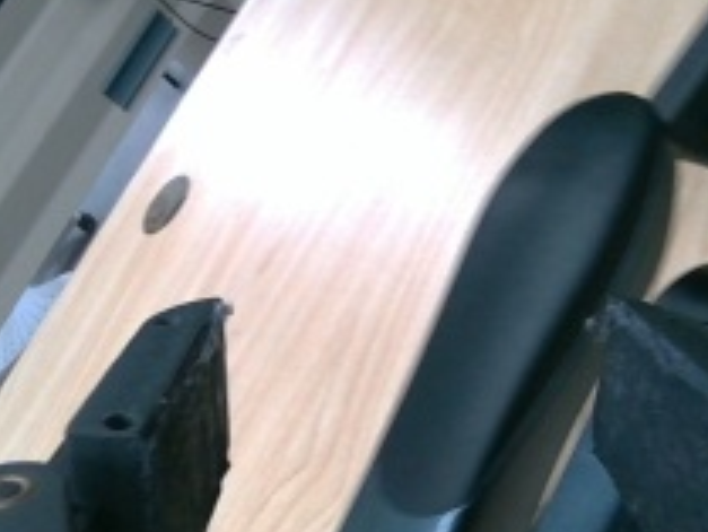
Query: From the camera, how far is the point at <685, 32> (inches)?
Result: Approximately 11.4in.
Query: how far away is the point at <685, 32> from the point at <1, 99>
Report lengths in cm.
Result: Approximately 142.9cm.
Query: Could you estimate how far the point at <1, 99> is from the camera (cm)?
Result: Approximately 143.8cm.
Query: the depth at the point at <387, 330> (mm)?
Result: Approximately 310mm.
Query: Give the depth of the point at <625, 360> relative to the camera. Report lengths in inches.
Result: Approximately 3.7in.
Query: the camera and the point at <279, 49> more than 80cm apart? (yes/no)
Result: No.
